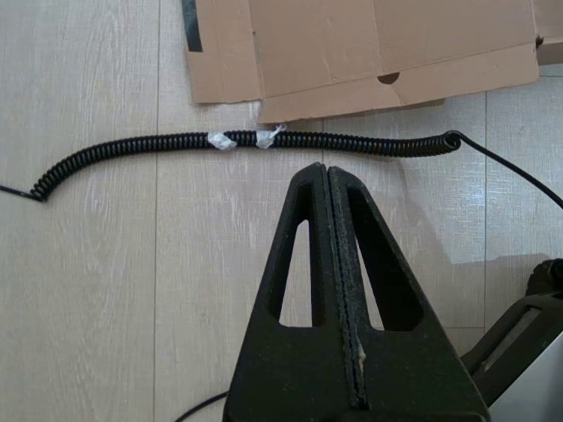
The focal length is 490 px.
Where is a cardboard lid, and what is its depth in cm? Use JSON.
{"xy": [361, 19], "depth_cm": 55.9}
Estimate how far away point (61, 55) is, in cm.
60.5
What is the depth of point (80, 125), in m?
0.606
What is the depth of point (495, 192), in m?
0.609
